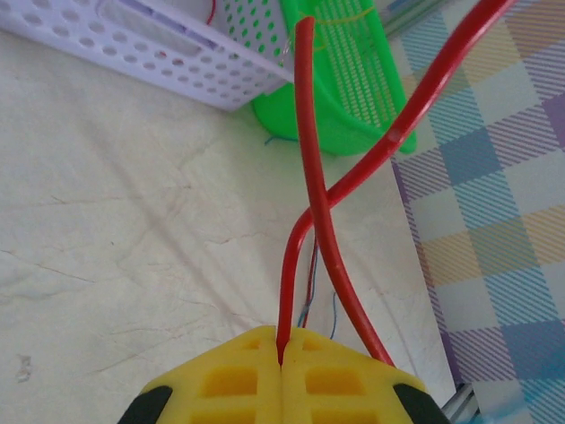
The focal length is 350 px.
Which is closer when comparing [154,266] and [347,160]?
[154,266]

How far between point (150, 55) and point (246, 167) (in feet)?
0.433

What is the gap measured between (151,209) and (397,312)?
383mm

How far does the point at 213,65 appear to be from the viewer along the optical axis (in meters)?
0.268

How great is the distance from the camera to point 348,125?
332mm

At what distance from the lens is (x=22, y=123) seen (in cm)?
20.2

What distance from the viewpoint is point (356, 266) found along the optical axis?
1.473 ft

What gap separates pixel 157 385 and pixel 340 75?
0.554 metres

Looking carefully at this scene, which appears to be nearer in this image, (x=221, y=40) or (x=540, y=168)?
(x=221, y=40)

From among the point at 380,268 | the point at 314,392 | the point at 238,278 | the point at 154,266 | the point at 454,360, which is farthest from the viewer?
the point at 454,360

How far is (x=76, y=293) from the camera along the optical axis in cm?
19.5

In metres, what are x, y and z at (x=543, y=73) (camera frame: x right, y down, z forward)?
(0.448, -0.239, 0.606)

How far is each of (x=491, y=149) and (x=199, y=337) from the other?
0.628 metres

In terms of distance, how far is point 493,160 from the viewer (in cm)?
64.0

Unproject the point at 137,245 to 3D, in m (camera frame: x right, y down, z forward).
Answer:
(-0.097, 0.022, 0.233)

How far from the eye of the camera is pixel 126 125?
0.255 metres

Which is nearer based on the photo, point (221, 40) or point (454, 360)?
point (221, 40)

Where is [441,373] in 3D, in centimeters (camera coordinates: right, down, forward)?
(24.8, 25.2, 54.6)

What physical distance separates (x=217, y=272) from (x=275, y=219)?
0.320 feet

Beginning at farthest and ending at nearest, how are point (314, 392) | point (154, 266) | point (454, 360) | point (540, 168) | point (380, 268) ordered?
1. point (454, 360)
2. point (540, 168)
3. point (380, 268)
4. point (154, 266)
5. point (314, 392)

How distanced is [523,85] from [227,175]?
0.594 metres

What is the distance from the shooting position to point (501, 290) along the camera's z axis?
0.613 metres

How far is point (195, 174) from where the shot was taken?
29.2cm
